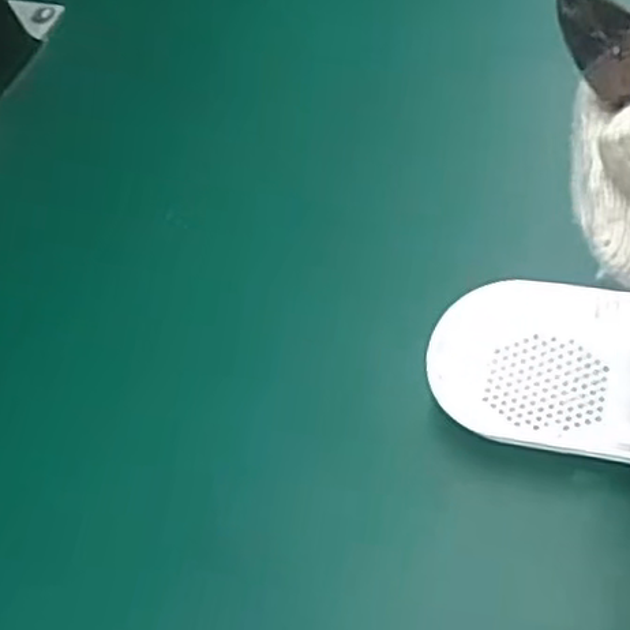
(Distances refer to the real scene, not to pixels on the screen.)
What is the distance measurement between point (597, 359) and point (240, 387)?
0.371 metres

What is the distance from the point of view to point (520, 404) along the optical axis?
273mm

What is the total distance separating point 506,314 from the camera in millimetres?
279

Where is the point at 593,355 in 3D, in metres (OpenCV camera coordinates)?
(0.089, 0.013, 0.274)

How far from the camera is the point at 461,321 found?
277 mm

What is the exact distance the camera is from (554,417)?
0.881 feet

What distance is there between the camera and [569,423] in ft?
0.874

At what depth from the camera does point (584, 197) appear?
201mm

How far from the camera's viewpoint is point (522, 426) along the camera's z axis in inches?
10.59

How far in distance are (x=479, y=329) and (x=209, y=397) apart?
0.348 m

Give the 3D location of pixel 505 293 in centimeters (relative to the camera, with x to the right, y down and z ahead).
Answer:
(6.1, -0.6, 27.7)

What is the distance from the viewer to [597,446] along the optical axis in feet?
0.853

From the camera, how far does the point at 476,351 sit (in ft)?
0.905

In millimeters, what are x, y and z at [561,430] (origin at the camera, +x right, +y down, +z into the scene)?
(75, 35, 266)
